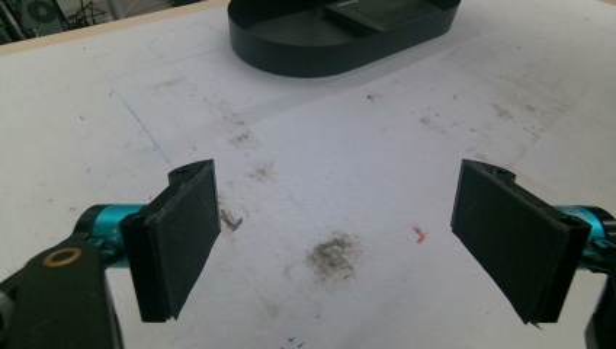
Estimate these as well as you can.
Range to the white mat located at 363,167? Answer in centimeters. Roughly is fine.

22 cm

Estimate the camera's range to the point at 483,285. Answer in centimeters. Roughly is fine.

17 cm

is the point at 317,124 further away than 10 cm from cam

Yes

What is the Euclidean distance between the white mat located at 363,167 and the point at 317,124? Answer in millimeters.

55 mm

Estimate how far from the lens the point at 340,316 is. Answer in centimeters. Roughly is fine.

15 cm

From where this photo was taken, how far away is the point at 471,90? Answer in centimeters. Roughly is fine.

30 cm

